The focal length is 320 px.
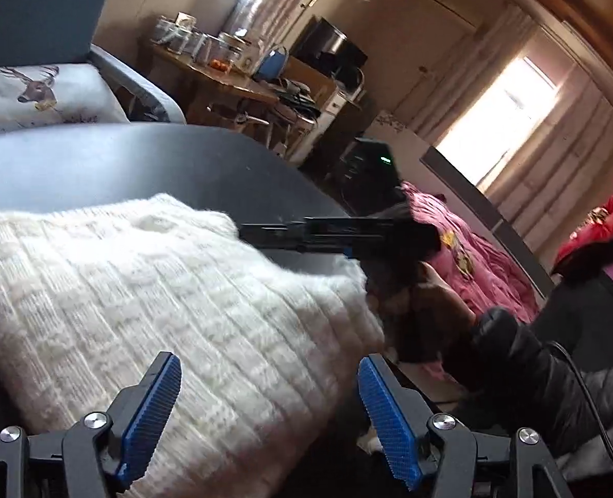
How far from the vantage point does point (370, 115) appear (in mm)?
2722

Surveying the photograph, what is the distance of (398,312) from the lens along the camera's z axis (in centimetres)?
27.9

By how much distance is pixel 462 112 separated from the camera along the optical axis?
245.1cm

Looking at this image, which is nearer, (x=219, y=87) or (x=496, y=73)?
(x=219, y=87)

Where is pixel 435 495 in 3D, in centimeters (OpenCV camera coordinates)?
(3.0, 5.1, 4.9)

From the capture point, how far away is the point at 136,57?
1.069m

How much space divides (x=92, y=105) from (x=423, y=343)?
83.9 centimetres

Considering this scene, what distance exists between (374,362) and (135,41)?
4.928 feet

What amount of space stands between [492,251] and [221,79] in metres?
2.231

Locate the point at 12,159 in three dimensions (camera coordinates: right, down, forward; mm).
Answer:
(-331, -114, 237)

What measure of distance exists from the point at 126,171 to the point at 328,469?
41.2 centimetres

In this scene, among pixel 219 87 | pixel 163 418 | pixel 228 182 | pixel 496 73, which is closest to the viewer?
pixel 163 418

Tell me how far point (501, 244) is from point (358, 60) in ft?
6.873

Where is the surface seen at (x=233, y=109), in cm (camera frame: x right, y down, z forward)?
(-31.6, -64.5, 133.1)

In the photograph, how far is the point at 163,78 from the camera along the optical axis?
125.4 centimetres

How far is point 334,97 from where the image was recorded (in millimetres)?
2073

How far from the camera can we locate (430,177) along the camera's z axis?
269.9 cm

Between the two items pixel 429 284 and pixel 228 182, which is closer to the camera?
pixel 429 284

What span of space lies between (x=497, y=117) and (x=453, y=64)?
62.1cm

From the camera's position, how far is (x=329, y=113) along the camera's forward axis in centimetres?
222.0

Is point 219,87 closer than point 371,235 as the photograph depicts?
No

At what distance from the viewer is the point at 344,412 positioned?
29.7cm

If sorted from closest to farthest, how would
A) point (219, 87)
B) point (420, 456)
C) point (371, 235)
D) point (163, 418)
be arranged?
1. point (420, 456)
2. point (163, 418)
3. point (371, 235)
4. point (219, 87)
